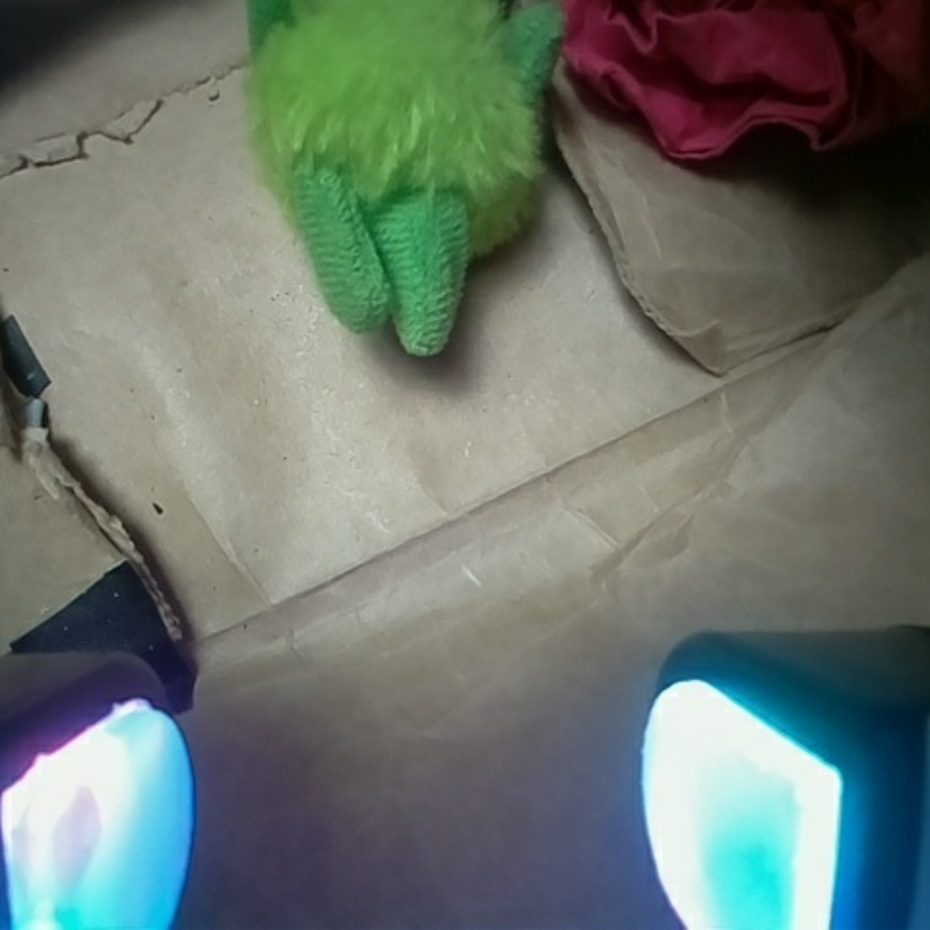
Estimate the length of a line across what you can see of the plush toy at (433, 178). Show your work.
True size ≈ 4.0 cm
Edge pixels: (266, 178), (539, 178)
Apparent size = 539 - 266 = 273 px
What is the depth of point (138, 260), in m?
0.110
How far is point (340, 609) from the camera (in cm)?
10.5
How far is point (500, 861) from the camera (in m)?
0.099
